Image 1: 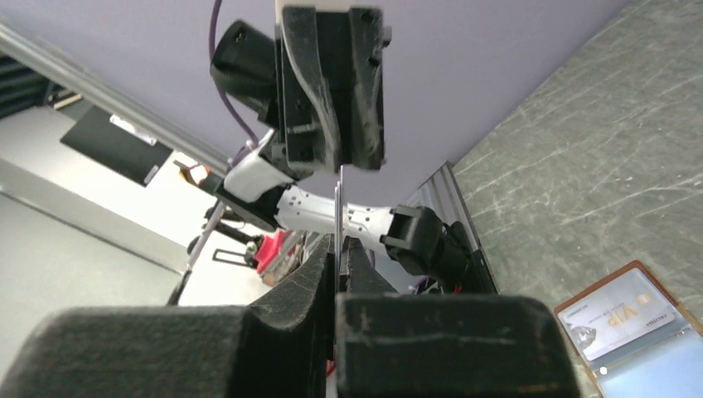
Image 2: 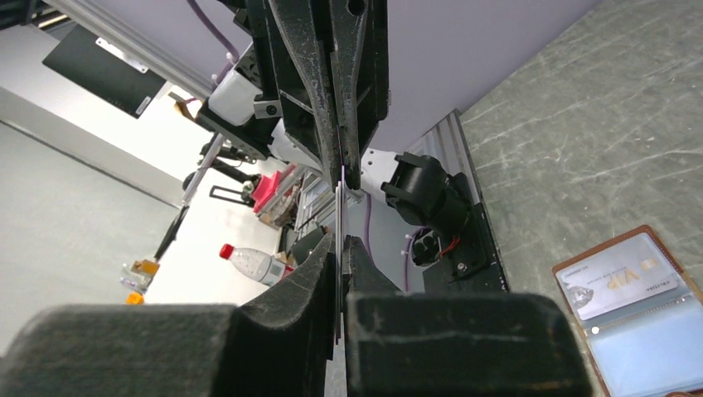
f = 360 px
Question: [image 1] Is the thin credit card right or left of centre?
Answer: Right

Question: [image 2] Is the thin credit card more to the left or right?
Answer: Right

